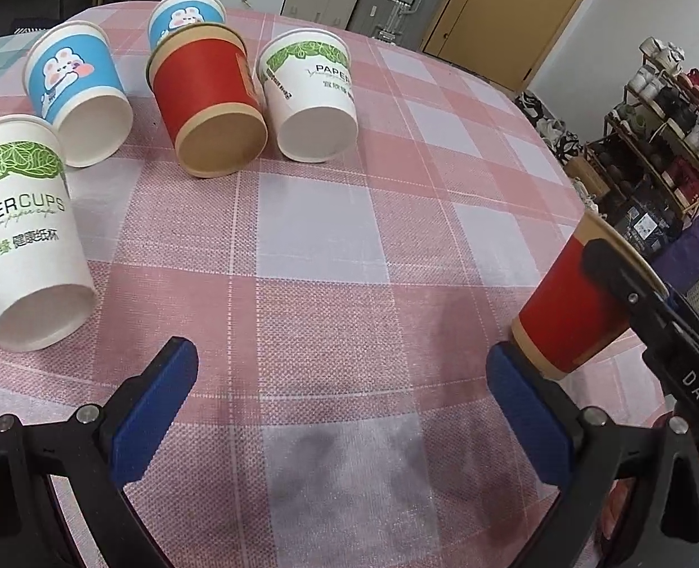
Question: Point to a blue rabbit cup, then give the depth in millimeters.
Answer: 80,93, 125 mm

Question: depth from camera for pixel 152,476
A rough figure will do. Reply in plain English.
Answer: Pixel 152,476 appears at a camera distance of 111 mm.

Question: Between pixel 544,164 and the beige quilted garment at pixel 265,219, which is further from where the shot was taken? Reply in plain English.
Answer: This image doesn't seem to have a beige quilted garment in it.

